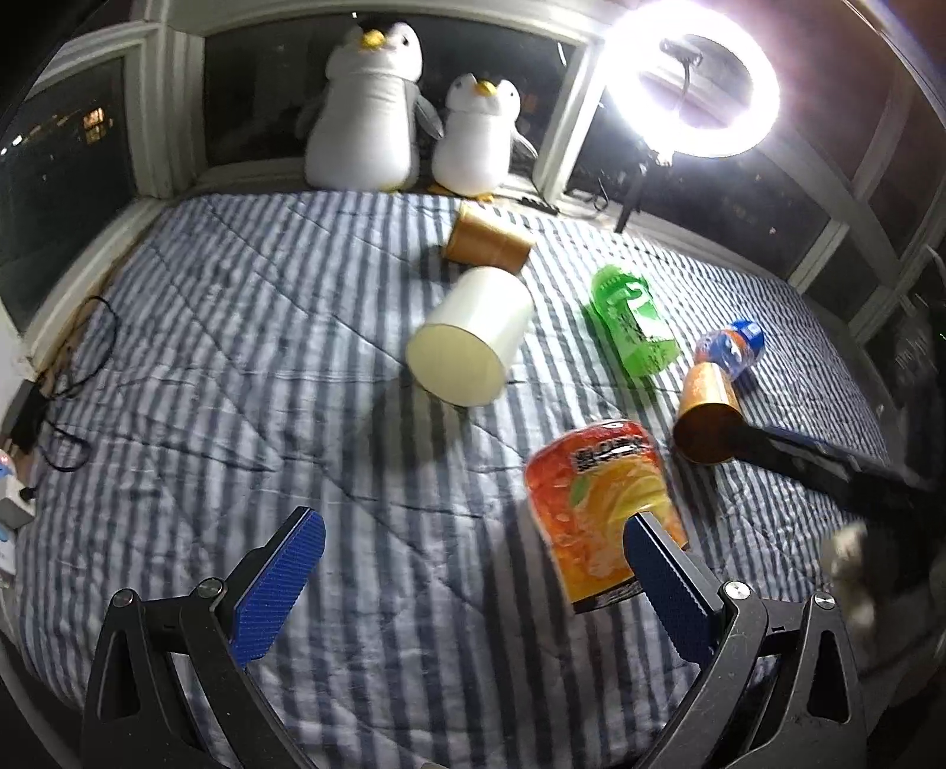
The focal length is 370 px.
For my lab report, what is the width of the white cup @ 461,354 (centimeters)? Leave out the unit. 6.4
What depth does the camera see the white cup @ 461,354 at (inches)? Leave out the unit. 9.4
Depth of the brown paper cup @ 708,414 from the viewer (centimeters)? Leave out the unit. 27.7
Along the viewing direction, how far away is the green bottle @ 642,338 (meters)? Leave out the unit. 0.305
